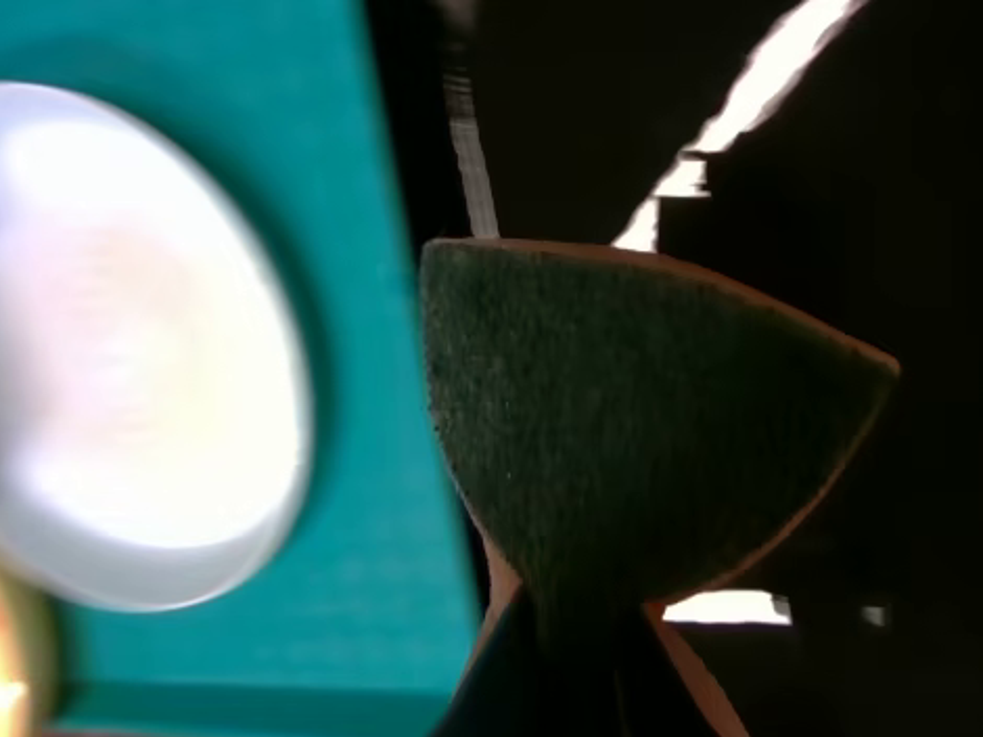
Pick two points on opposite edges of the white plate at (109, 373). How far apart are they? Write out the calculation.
Physical size ≈ 19.0 cm
Opposite edges: (109, 107), (109, 606)
Size in the image = 606 − 107 = 499 px
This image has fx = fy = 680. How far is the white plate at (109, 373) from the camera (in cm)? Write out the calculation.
Distance from the camera = focal length × physical size ÷ size in the image = 680 × 19.0 ÷ 499 = 25.9 cm
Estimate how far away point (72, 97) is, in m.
0.221
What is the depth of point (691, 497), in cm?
7.7
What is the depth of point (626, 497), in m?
0.077
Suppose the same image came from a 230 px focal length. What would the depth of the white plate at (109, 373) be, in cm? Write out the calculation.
Distance from the camera = focal length × physical size ÷ size in the image = 230 × 19.0 ÷ 499 = 8.8 cm
